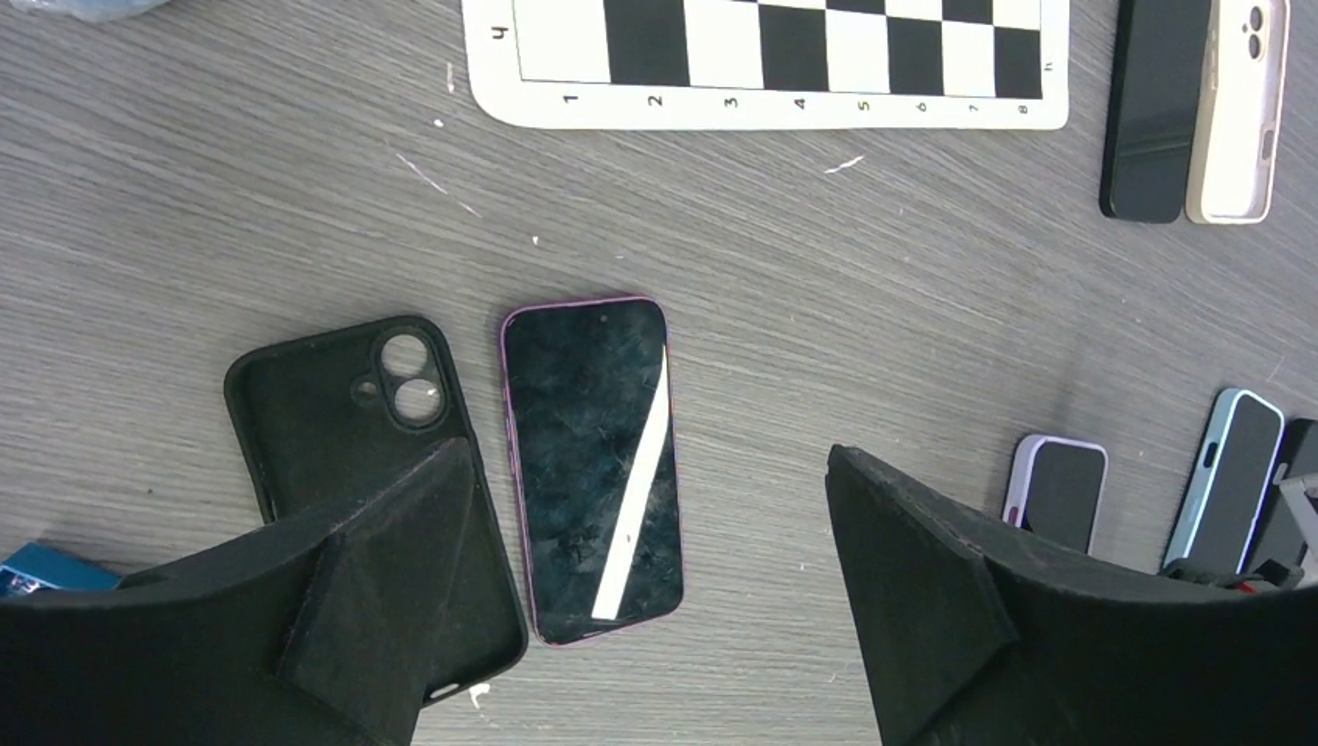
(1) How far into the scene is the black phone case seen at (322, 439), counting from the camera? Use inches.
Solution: approx. 9.6 in
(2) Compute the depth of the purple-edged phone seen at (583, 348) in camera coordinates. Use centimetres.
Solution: approx. 27.8 cm
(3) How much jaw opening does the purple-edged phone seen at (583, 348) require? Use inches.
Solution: approx. 2.8 in
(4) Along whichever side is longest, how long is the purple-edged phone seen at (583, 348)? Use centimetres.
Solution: approx. 14.5 cm
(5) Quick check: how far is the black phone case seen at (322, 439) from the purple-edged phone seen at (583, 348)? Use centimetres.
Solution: approx. 10.4 cm
